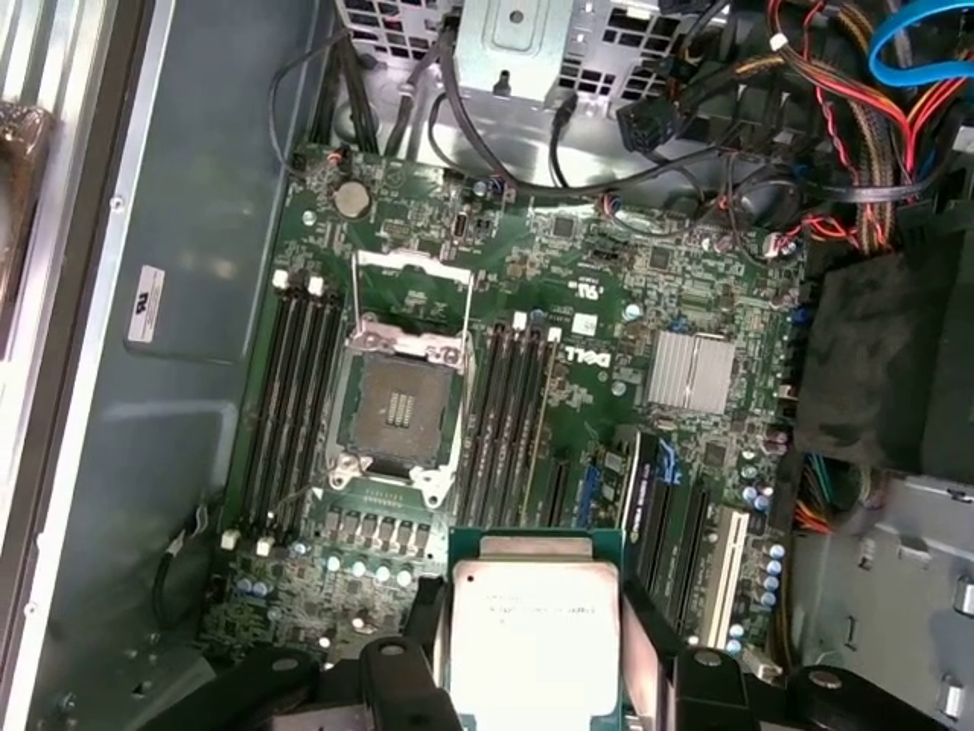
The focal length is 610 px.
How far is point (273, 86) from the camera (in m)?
0.308
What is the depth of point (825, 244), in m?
0.330
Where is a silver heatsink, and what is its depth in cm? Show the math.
Location: (691, 366)
Opposite edges: (654, 366), (730, 378)
Size in pixels = √((730 - 654)² + (378 - 366)²) = 77 px
Actual size ≈ 4.4 cm
Distance = focal length × actual size / size in pixels = 610 × 4.4 / 77 = 34.9 cm
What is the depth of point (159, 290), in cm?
24.4
